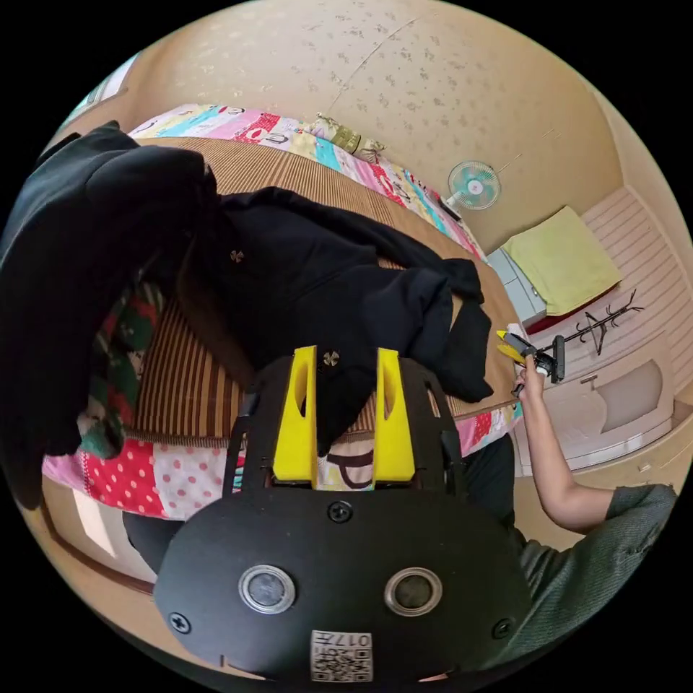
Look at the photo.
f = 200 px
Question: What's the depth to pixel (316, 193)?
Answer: 525 mm

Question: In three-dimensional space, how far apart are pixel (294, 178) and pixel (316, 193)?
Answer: 98 mm

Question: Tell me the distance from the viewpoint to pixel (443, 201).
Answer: 1374 mm

